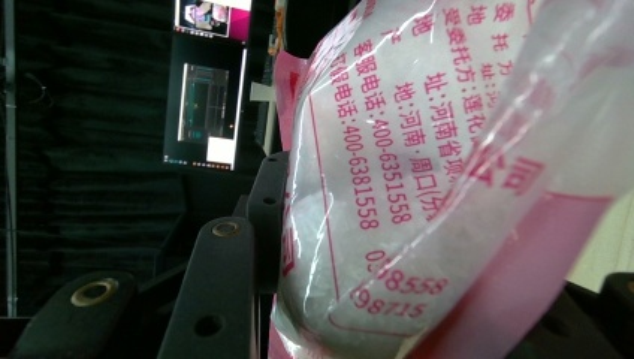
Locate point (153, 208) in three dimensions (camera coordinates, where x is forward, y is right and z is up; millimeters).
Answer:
(2002, -1014, -178)

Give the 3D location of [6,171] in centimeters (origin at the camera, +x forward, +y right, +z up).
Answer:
(184.9, -177.9, 4.9)

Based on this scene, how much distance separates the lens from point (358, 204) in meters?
0.077

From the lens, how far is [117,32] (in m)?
1.770

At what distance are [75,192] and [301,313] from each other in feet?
7.748

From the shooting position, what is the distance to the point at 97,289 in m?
0.064

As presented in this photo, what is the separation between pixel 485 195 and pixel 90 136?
2.285m

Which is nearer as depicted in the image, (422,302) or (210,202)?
(422,302)

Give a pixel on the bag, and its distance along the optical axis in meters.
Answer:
(419, 186), 0.074 meters

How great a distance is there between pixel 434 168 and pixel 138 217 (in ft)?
7.404

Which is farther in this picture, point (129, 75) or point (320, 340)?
point (129, 75)

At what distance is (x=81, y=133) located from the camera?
1874mm

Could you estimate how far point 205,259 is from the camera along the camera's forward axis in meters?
0.070

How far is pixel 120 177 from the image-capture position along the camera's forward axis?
6.393 ft

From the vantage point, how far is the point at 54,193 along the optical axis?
192.5cm

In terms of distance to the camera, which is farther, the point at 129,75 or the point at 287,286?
the point at 129,75

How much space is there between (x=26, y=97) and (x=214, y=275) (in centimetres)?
239.8

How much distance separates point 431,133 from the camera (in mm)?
74
